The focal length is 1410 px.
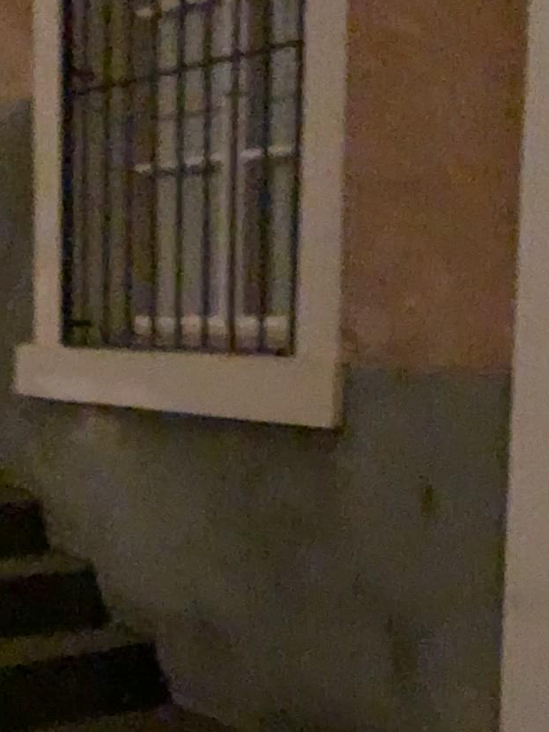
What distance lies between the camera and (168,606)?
11.9 ft

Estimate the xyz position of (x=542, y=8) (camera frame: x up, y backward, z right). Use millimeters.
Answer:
(650, -2639, 489)

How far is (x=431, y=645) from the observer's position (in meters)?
2.88

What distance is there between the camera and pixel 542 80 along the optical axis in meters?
2.64

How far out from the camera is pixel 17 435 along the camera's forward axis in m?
4.21

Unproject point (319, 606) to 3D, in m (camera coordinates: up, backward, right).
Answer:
(-0.55, -3.17, 0.10)

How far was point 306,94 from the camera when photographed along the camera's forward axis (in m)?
3.17

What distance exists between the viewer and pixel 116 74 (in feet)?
13.4

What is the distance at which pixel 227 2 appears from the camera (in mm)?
3760

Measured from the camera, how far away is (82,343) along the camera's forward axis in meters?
4.10

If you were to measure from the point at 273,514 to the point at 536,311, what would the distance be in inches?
36.2

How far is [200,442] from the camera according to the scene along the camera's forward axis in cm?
351

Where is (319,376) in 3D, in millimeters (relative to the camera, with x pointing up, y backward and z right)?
(-25, -3147, 100)
